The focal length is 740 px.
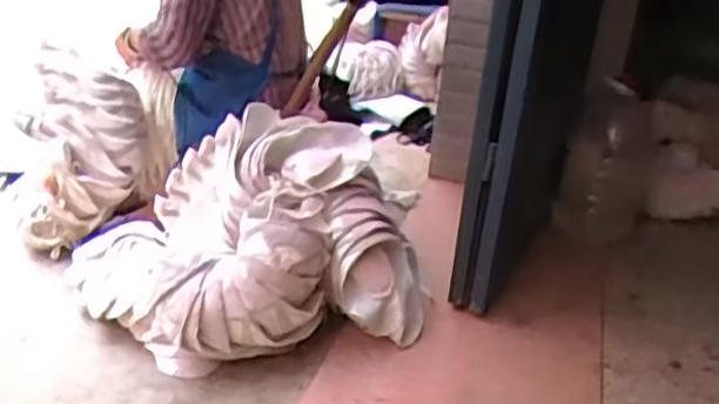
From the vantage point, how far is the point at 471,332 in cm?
157.2

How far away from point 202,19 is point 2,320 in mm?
796

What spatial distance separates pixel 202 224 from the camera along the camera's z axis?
1507 mm

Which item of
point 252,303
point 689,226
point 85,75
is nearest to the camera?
point 252,303

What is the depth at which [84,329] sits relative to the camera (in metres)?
1.590

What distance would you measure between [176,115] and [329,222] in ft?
1.725

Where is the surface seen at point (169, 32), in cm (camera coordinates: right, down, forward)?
(-41.5, -37.1, 162.8)

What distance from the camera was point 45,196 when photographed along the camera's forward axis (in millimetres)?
1755

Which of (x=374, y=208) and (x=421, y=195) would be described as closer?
(x=374, y=208)

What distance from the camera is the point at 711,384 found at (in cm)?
146.7

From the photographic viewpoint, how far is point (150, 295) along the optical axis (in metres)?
1.415

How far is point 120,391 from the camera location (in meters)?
1.379

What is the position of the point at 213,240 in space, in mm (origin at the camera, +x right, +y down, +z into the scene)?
(-292, 76, 1489)

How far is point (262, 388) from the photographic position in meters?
1.427

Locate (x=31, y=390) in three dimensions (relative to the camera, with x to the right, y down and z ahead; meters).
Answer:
(-0.613, 0.352, 1.391)

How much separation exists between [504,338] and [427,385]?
0.789 feet

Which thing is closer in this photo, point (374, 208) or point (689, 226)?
point (374, 208)

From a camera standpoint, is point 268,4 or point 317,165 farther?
point 268,4

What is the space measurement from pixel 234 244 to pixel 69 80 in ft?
1.950

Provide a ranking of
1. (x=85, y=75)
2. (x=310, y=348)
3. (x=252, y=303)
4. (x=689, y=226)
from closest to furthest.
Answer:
1. (x=252, y=303)
2. (x=310, y=348)
3. (x=85, y=75)
4. (x=689, y=226)

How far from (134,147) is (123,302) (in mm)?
438

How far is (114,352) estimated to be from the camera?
1.487m

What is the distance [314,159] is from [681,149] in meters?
1.298
